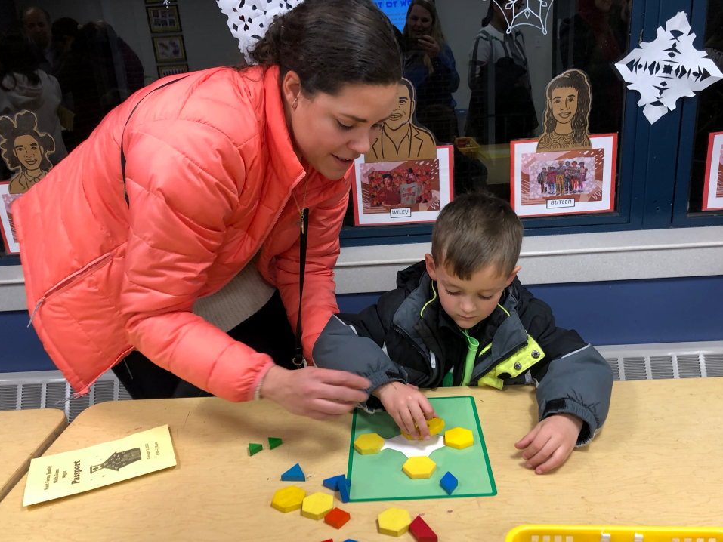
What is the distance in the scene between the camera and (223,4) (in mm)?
1706

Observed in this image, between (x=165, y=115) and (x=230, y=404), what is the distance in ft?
1.87

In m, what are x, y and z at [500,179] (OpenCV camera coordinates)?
(0.48, -0.32, 1.92)

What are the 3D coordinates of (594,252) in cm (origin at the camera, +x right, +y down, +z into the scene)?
(77, -6, 183)

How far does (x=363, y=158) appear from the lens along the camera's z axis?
6.19 feet

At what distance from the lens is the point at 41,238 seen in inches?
44.2

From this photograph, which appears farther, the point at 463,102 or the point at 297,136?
the point at 463,102

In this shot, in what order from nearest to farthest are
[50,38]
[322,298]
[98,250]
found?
[98,250] < [322,298] < [50,38]

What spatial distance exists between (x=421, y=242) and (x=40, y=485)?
1.37m

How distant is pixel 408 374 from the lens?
4.00 feet

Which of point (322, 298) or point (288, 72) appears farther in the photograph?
point (322, 298)

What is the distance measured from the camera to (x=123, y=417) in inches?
43.5

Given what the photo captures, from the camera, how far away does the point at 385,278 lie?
6.19 feet

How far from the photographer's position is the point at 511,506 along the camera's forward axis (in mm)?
827

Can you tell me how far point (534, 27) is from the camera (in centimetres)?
175

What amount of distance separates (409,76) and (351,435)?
1224mm

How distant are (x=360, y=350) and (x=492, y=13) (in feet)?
3.96

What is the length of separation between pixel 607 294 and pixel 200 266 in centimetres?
144

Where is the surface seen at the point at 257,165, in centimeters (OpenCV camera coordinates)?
(-19, -19, 102)

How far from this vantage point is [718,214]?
192cm

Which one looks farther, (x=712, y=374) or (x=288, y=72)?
(x=712, y=374)

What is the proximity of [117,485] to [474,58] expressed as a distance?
5.06 feet

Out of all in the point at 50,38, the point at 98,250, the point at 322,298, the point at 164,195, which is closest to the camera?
the point at 164,195
